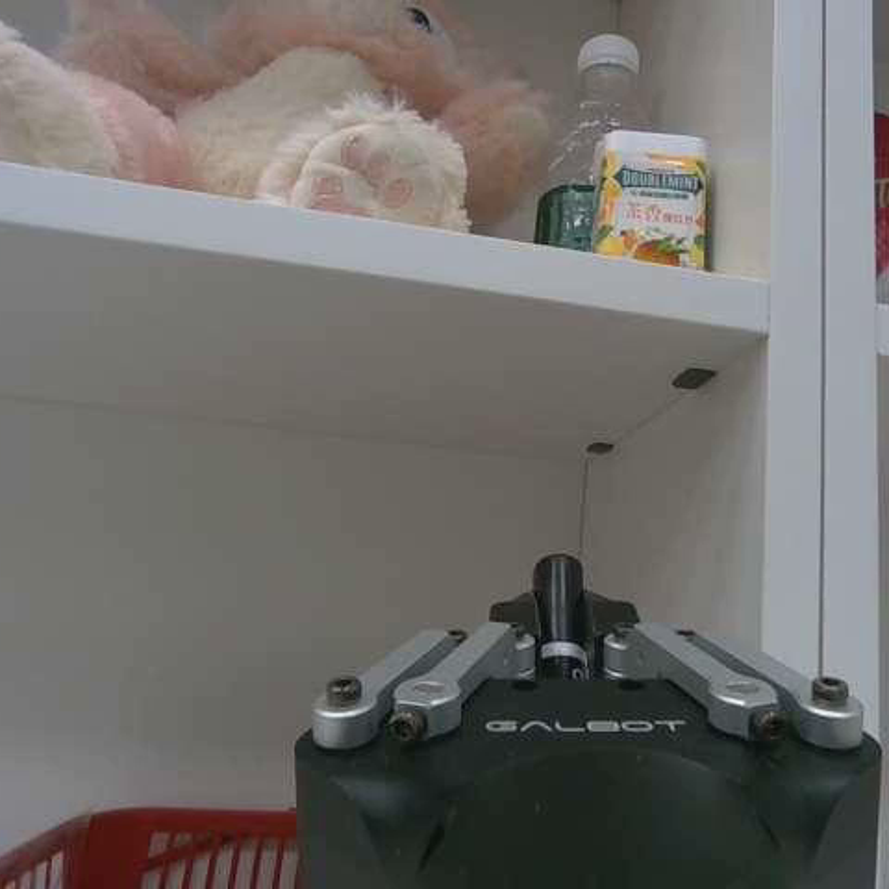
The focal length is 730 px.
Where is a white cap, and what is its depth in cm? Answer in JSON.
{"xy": [604, 47], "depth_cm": 36.4}
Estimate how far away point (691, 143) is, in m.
0.285
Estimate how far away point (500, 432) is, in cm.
38.9
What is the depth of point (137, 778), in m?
0.382
